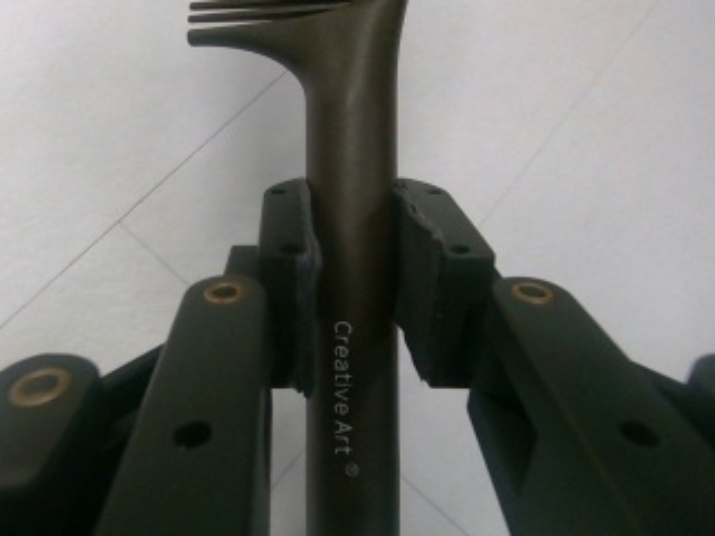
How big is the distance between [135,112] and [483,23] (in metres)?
0.143

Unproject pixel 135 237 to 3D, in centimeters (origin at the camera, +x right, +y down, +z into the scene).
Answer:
(-7.2, -1.0, 15.1)

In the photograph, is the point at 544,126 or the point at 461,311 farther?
the point at 544,126

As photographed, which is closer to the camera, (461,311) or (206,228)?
(461,311)

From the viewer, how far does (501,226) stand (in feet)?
0.593

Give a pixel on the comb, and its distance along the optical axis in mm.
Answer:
[351,168], 99 mm

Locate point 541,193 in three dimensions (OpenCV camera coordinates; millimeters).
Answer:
(69, -28, 188)

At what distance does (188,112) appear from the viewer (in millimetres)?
165

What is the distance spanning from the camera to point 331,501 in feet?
0.313

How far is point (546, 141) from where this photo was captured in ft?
0.638

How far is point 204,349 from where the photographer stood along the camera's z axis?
6.4 cm

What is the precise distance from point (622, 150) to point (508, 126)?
0.161 ft

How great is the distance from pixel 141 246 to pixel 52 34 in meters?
0.085

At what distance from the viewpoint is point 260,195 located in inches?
6.43

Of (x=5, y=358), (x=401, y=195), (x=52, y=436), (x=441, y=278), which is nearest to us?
(x=52, y=436)

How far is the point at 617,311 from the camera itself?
0.183 meters

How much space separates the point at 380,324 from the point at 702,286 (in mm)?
157

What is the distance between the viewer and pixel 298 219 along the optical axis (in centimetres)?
9.2
